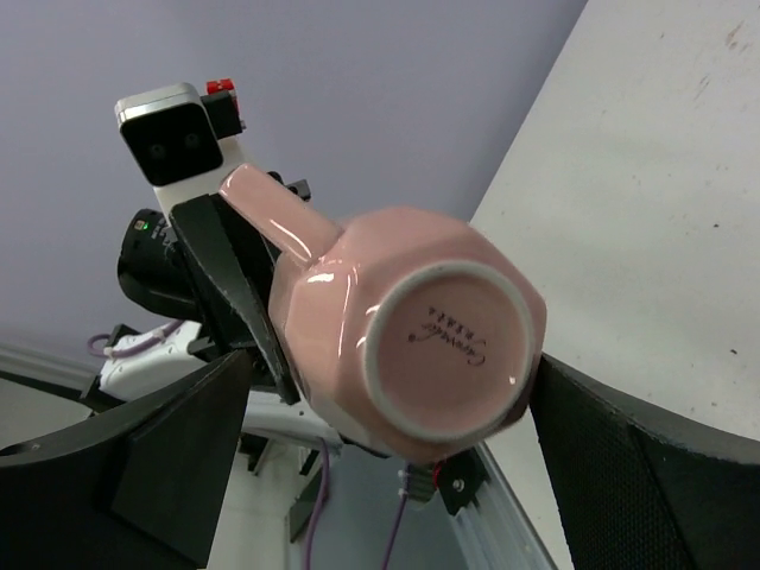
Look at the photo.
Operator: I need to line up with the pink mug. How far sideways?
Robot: 0.6 cm right.
